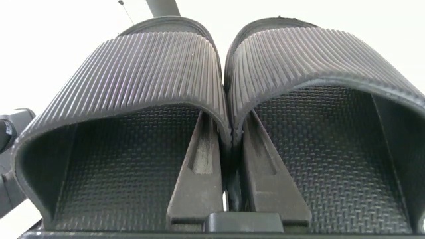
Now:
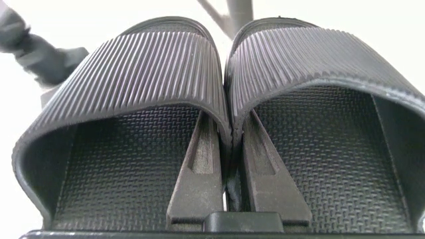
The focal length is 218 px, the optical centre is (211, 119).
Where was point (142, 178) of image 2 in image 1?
moved
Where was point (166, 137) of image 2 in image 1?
moved
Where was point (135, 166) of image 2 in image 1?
moved
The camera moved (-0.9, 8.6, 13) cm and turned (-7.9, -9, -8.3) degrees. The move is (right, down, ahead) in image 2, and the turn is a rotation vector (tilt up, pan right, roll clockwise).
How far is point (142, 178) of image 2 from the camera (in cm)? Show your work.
In image 1: it moved, so can't triangulate
Depth by eye ≈ 10.7 cm
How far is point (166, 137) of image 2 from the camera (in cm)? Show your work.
In image 1: it moved, so can't triangulate
Depth by eye ≈ 12.0 cm
